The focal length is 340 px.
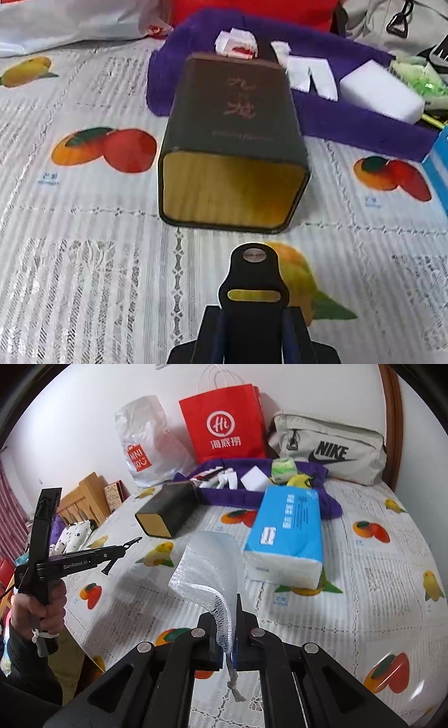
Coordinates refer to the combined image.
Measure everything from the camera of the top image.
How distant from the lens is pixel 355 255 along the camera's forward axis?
0.212 m

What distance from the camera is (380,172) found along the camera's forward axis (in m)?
0.282

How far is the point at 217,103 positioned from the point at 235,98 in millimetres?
13

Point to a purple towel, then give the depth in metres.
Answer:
(369, 122), 0.284 metres

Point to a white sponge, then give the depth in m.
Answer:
[380,91], 0.314 m

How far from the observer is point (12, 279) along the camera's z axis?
0.166 m

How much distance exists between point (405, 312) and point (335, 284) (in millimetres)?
52

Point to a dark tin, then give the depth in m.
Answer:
[234,144], 0.175 m

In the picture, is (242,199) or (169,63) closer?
(242,199)

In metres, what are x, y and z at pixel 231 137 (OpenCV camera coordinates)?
(0.004, -0.023, 0.179)

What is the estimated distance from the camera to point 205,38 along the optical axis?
0.361m

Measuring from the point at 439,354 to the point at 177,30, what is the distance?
0.331m

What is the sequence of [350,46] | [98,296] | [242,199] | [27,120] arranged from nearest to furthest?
[98,296] < [242,199] < [27,120] < [350,46]

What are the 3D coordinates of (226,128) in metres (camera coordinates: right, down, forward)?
(0.001, -0.029, 0.183)

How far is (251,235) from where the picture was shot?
21.3cm

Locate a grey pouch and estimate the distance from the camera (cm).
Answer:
(429, 33), 40.2 cm

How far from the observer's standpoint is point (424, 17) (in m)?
0.397

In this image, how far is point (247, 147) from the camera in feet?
0.574

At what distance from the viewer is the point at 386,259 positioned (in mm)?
213

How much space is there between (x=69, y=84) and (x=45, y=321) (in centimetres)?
24.2

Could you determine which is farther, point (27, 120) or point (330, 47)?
point (330, 47)
